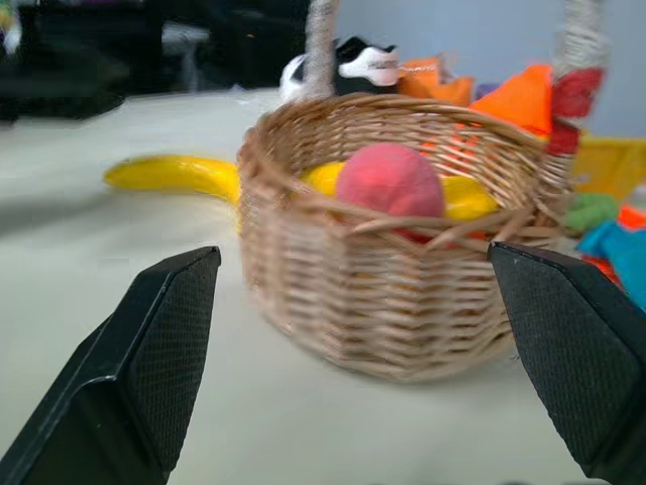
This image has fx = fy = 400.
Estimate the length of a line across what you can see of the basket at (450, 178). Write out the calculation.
Actual size ≈ 17.0 cm
Opposite edges: (256, 126), (564, 209)
Size in pixels = √((564 − 256)² + (209 − 126)²) = 319 px
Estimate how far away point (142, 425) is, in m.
0.061
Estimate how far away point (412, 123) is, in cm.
32.5
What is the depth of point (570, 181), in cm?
16.7
